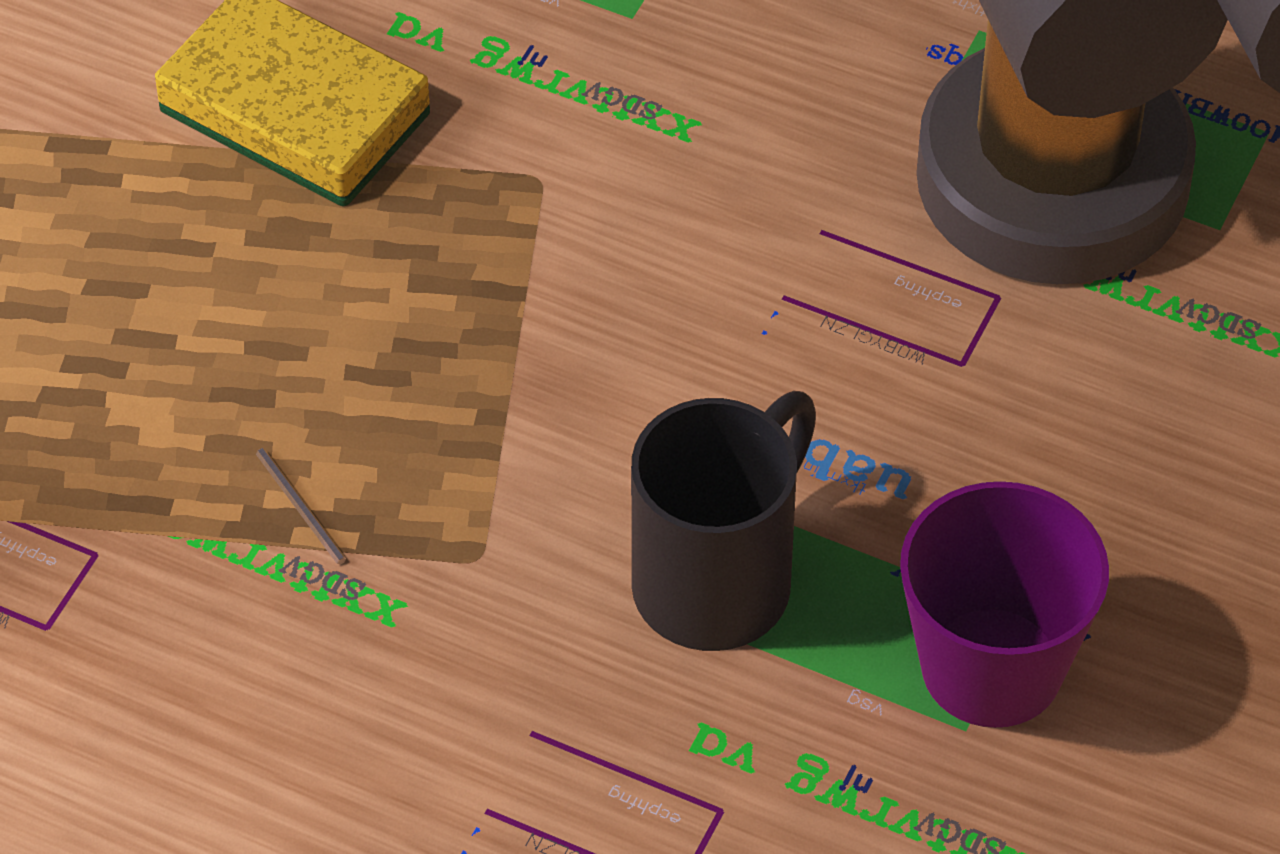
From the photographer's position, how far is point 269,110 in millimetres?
1925

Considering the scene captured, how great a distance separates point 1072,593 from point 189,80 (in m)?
0.486

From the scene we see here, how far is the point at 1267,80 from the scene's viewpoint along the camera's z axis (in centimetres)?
171.0

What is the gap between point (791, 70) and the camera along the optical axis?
1974mm

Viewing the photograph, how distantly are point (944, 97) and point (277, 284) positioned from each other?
315 mm

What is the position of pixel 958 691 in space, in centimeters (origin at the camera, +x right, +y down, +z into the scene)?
(13.2, 10.9, 173.8)

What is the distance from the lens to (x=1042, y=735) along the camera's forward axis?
1.759 meters

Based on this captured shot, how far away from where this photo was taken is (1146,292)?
1897mm

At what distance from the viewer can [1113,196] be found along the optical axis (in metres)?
1.884

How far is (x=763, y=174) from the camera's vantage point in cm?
193.7

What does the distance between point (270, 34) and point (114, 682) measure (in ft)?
1.128

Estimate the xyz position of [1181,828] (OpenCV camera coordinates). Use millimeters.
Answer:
(223, 166, 1733)

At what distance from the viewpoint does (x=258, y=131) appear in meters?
1.920

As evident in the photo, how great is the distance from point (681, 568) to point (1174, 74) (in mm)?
308

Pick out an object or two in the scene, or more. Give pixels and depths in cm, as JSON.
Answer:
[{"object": "mug", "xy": [716, 487], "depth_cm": 179.9}, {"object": "sponge", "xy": [294, 95], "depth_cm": 193.0}]

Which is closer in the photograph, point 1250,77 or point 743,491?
point 743,491

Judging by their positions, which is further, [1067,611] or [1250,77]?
[1250,77]
